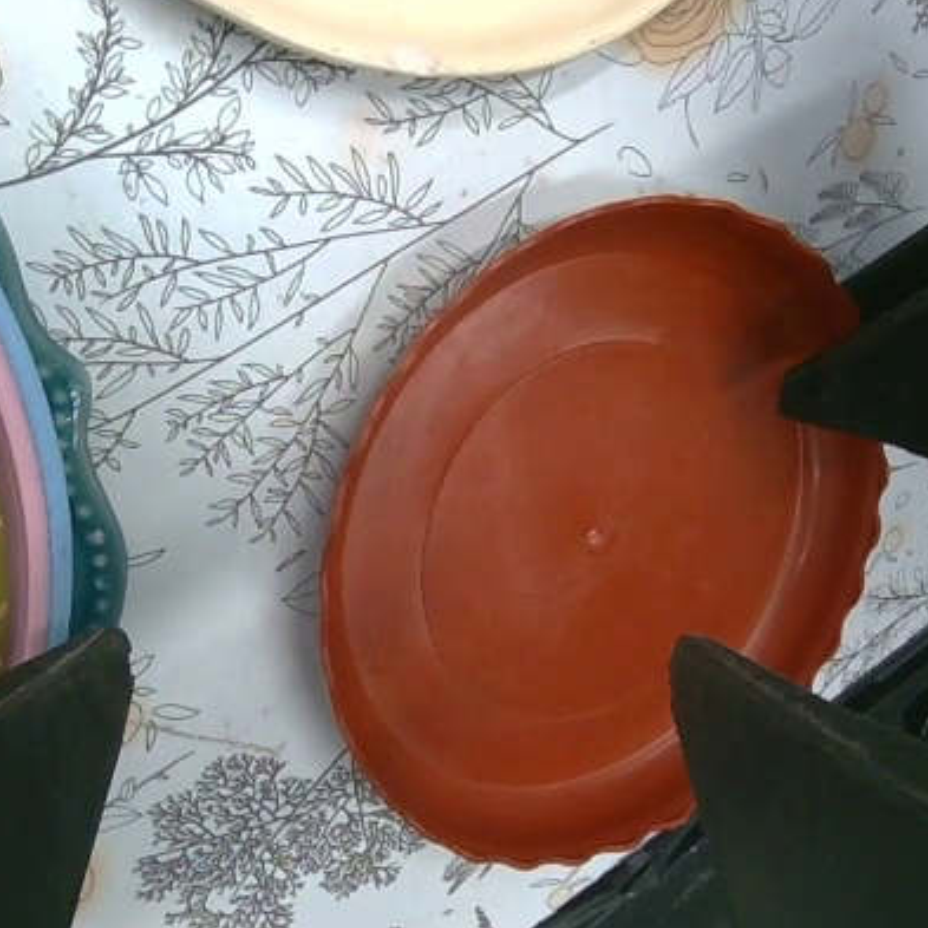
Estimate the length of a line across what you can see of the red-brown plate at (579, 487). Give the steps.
Physical size ≈ 16.8 cm
Opposite edges: (373, 777), (827, 270)
Apparent size = √((827 − 373)² + (777 − 270)²) = 681 px
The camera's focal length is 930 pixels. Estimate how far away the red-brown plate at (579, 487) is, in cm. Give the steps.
Distance from the camera = focal length × physical size / apparent size = 930 × 16.8 / 681 = 22.9 cm
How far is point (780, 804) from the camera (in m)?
0.107
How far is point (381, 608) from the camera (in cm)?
22.2
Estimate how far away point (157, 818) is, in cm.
21.5
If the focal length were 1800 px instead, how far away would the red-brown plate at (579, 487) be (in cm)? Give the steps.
Distance from the camera = focal length × physical size / apparent size = 1800 × 16.8 / 681 = 44.4 cm
